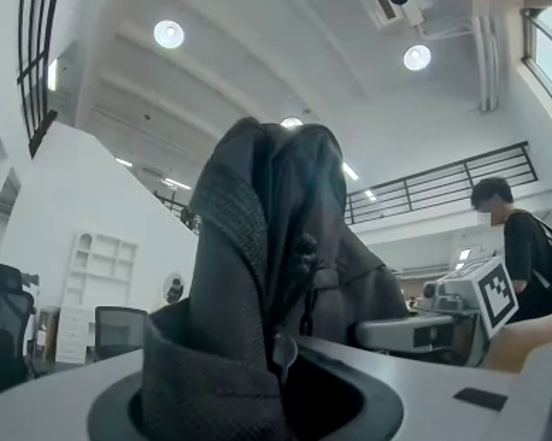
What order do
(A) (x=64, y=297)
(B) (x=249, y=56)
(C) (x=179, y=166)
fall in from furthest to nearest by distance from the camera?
(C) (x=179, y=166), (B) (x=249, y=56), (A) (x=64, y=297)

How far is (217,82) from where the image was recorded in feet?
15.07

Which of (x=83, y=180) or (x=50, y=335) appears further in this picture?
(x=83, y=180)

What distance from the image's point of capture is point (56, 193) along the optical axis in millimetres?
2111

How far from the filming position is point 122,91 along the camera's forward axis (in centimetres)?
419.3

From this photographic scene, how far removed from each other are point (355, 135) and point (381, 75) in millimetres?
1753

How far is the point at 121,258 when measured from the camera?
2712mm

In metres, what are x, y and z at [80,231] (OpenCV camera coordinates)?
(-2.807, 0.128, 2.309)

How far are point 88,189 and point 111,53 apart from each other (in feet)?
11.45

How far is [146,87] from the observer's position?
4.32 meters

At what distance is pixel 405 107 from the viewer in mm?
4794

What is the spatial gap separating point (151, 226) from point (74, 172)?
1552mm

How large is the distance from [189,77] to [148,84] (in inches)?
43.22

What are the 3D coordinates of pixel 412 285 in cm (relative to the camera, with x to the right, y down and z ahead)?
(504.5, 228.6, 718.6)

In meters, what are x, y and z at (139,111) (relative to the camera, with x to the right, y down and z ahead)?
(-3.660, -3.150, 4.868)

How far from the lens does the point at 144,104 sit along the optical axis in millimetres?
4708

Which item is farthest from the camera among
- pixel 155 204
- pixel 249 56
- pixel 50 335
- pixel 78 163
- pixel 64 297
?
pixel 249 56

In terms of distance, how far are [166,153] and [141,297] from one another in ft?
17.42

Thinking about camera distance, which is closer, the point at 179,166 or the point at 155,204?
the point at 155,204

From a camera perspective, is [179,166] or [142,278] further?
[179,166]

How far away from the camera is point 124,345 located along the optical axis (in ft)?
4.14

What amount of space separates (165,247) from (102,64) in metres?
4.49

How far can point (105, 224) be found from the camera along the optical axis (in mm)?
2638
